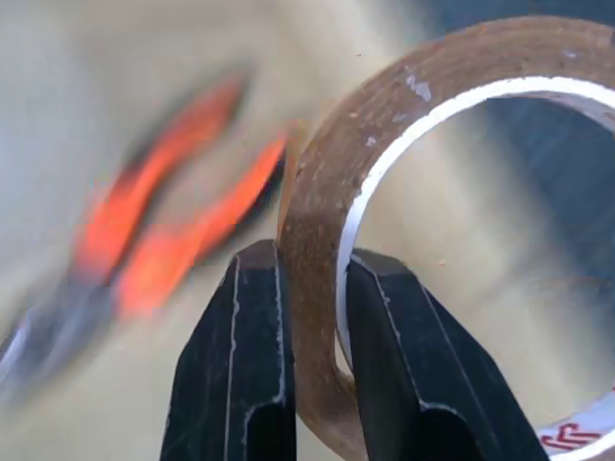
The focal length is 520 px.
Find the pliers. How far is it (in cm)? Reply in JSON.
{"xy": [130, 262], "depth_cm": 19.2}
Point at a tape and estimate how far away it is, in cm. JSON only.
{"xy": [575, 64], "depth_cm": 10.0}
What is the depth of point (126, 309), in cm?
18.8
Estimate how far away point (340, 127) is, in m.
0.097
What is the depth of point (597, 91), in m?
0.101
